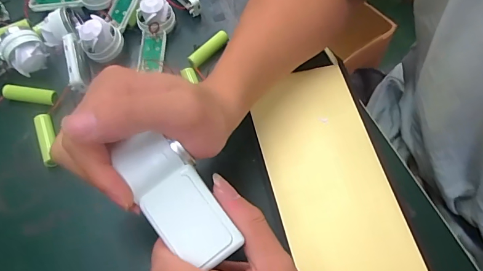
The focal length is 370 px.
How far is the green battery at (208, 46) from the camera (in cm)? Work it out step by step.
Opposite edges: (190, 64), (227, 33)
Physical span ~ 5.1 cm
Apparent span = sqrt((227 - 190)**2 + (64 - 33)**2) = 48 px
Distance from the camera = focal length * physical span / apparent span = 370 * 5.1 / 48 = 39.3 cm
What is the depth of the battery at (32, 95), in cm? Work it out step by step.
Opposite edges: (1, 91), (55, 98)
Physical span ~ 5.3 cm
Apparent span = sqrt((55 - 1)**2 + (98 - 91)**2) = 54 px
Distance from the camera = focal length * physical span / apparent span = 370 * 5.3 / 54 = 36.3 cm
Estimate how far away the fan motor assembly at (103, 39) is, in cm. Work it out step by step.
Opposite edges: (85, 21), (116, 57)
Physical span ~ 4.8 cm
Apparent span = sqrt((116 - 85)**2 + (57 - 21)**2) = 48 px
Distance from the camera = focal length * physical span / apparent span = 370 * 4.8 / 48 = 37.0 cm
